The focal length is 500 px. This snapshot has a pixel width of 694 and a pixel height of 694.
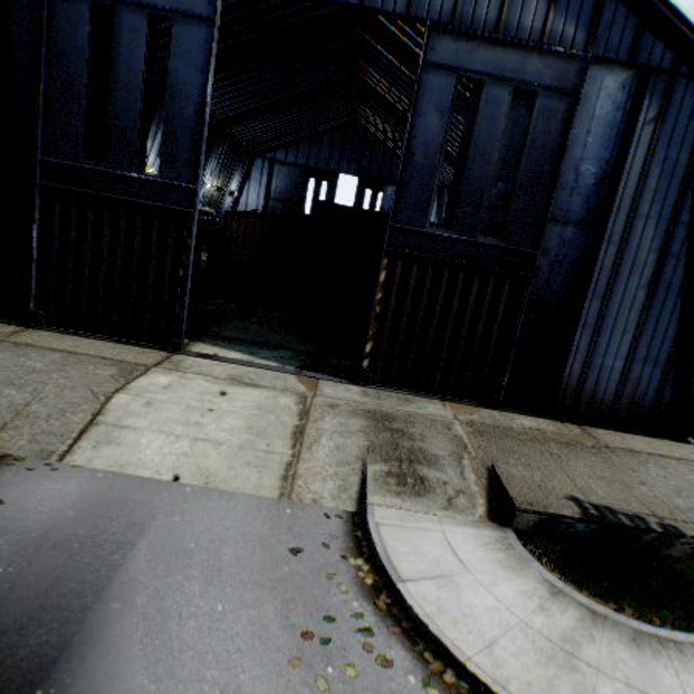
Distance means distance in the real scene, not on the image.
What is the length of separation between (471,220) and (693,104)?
23.0 ft

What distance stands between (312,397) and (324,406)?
2.21 ft

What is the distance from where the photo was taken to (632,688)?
6.74 m

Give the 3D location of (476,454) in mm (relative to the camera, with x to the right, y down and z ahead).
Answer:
(3177, 2633, 12125)

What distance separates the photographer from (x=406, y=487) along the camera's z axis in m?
10.7

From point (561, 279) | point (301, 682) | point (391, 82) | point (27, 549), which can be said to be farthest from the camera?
point (391, 82)

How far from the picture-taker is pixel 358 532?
9.39m

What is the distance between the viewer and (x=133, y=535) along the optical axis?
826 centimetres

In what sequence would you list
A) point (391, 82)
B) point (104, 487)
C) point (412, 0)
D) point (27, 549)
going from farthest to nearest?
1. point (391, 82)
2. point (412, 0)
3. point (104, 487)
4. point (27, 549)

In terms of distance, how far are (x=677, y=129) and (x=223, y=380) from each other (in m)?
14.9

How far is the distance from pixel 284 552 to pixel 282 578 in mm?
628

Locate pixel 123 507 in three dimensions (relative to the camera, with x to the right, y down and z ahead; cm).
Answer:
(-396, 284, 892)

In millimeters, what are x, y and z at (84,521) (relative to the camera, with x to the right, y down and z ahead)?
(-4357, 2895, 8386)

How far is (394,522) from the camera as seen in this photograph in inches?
377

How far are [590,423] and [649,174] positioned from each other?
25.7 ft

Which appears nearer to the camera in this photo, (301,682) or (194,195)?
(301,682)

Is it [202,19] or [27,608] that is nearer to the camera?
[27,608]

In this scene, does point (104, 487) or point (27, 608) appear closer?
point (27, 608)

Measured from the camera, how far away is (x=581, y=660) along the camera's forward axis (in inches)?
278

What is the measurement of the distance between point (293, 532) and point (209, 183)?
45.2 meters

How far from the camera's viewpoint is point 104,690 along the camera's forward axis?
5.71 m

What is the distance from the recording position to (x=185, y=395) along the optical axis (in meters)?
12.5

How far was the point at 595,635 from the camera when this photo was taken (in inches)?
298
